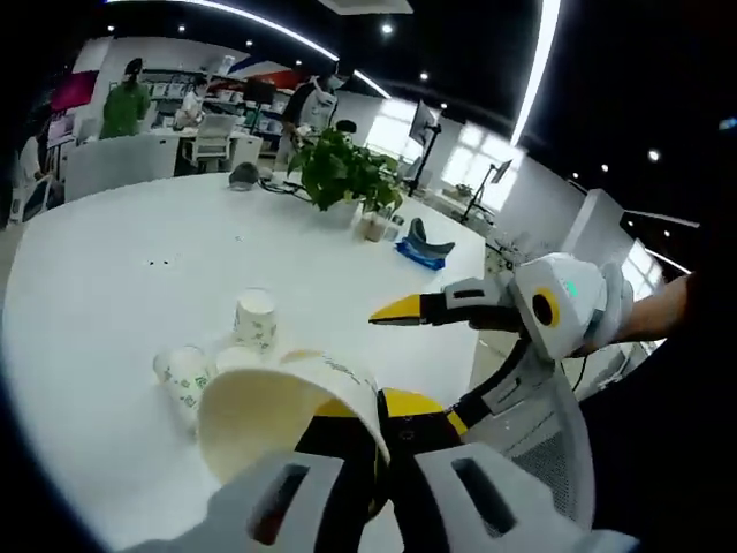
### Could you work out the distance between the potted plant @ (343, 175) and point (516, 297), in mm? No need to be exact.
617

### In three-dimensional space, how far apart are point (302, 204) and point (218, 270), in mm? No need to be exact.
545

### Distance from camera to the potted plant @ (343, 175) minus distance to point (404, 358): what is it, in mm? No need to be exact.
247

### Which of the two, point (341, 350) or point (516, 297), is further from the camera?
point (341, 350)

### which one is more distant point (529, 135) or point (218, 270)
point (529, 135)

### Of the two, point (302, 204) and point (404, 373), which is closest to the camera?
point (404, 373)

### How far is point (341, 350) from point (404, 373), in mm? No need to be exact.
115

